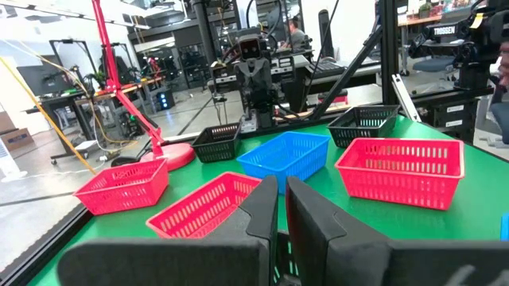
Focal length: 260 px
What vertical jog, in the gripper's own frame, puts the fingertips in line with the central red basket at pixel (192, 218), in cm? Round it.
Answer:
17 centimetres down.
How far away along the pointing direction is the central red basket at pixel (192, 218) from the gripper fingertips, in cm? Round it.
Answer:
22 centimetres.
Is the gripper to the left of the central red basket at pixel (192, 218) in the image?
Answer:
Nope.
